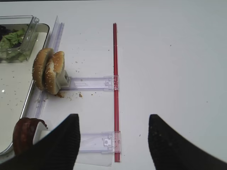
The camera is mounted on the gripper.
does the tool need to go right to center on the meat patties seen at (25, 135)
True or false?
False.
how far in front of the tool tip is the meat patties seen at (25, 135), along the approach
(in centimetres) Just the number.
12.5
